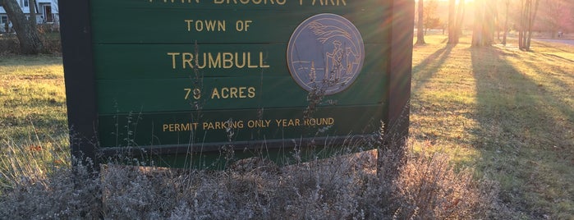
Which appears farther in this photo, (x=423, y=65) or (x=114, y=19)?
(x=423, y=65)

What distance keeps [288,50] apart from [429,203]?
5.22 ft

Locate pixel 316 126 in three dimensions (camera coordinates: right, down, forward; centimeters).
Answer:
(25, 14, 385)

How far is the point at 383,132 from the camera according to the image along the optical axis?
402 cm

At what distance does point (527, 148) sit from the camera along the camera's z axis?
5.89m

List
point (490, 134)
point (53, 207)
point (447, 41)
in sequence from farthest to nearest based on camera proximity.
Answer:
point (447, 41), point (490, 134), point (53, 207)

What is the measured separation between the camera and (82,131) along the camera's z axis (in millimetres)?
3350

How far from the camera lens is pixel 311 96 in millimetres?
3482

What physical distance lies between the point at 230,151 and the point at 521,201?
2.66 m

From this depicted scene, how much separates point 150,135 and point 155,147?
109mm

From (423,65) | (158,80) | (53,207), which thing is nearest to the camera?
(53,207)

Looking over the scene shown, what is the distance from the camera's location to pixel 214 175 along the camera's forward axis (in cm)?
391

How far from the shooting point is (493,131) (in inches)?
265

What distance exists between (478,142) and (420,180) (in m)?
3.08

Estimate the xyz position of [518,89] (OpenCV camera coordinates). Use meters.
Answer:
(5.89, -0.53, 11.59)

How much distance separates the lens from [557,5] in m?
70.1

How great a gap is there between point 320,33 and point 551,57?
27.1 m

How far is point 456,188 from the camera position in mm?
3400

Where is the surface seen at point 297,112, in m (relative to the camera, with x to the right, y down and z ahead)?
(0.09, 0.02, 3.79)

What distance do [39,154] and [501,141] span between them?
5.60 m

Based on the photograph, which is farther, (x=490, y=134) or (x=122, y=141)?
(x=490, y=134)

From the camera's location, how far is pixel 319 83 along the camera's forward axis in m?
3.80

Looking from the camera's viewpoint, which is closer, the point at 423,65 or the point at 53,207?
the point at 53,207
